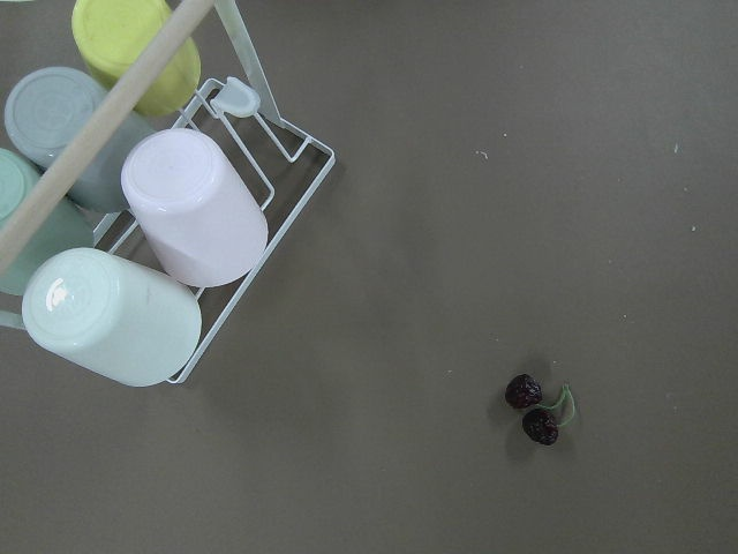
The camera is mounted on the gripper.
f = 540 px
Question: I need the actual distance from pixel (x=541, y=184) to pixel (x=21, y=423), not the on-screen one. In millimetres, please. Return JSON.
Answer: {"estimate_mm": 461}

Question: For the log: distance between pixel (x=587, y=272) and pixel (x=340, y=197)? In millimetres, please. Return JSON.
Answer: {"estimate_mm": 212}

Question: Straight-line distance, pixel (x=348, y=421) to pixel (x=98, y=182)? In millimetres, please. Return JSON.
Answer: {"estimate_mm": 242}

Question: the depth at pixel (x=541, y=184)? In millimetres, please. Return JSON.
Answer: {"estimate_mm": 452}

Question: Please tell me the depth of pixel (x=340, y=197) as seen from the camera. In millimetres, please. Return JSON.
Answer: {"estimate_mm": 451}

Question: Which lies at a shorter distance from the camera: pixel (x=98, y=182) or pixel (x=348, y=421)? Return JSON.
Answer: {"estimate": "pixel (x=98, y=182)"}

